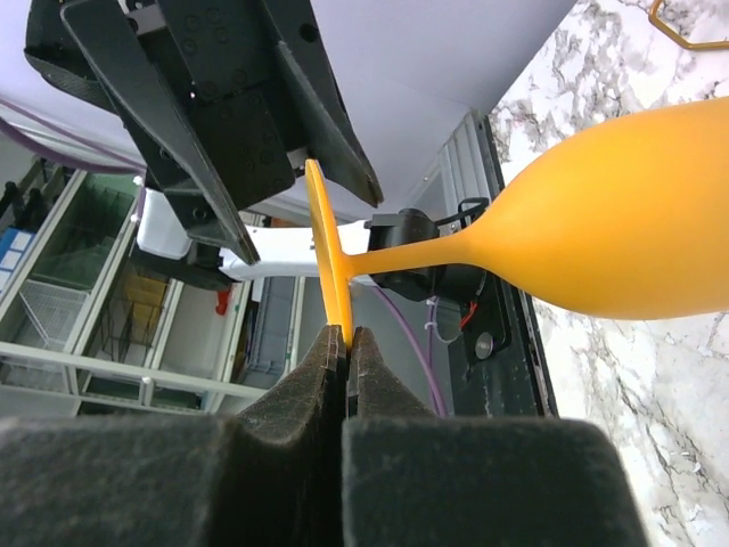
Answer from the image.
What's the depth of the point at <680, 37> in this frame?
I'd estimate 14.3 inches.
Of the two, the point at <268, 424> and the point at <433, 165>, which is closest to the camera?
The point at <268, 424> is nearer the lens.
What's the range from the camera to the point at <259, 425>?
Maybe 2.7 inches.
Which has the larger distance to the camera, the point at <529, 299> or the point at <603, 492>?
That would be the point at <529, 299>.
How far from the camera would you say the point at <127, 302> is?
Estimated at 84.8 inches.
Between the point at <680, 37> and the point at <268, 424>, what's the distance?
Approximately 18.0 inches.
